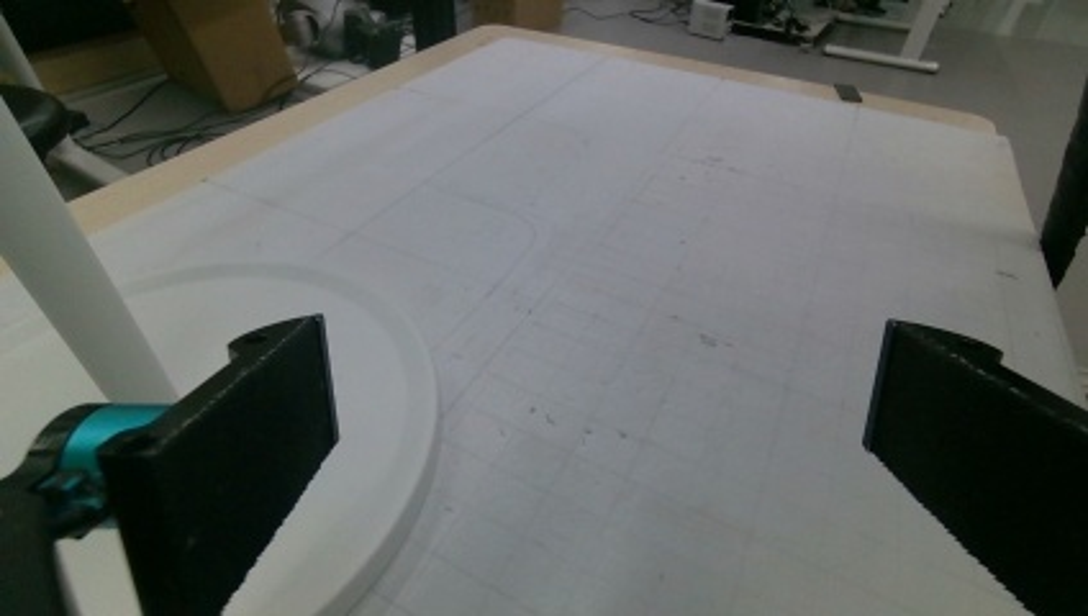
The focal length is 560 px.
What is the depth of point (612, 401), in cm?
24.3
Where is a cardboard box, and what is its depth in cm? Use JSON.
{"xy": [214, 37], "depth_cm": 164.5}
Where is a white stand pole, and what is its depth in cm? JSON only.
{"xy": [47, 250], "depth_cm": 15.4}
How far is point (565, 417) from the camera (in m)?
0.24
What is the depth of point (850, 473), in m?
0.22
